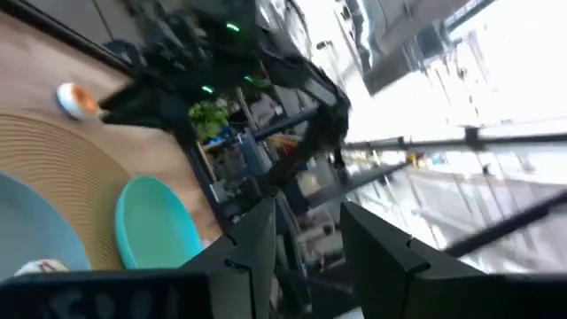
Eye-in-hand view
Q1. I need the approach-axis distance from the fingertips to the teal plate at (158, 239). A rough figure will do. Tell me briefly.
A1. Something like 28 cm.

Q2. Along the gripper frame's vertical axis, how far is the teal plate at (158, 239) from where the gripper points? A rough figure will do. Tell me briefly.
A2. It's 21 cm down in the gripper's frame.

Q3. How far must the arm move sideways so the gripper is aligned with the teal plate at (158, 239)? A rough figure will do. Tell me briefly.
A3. Probably 21 cm to the left.

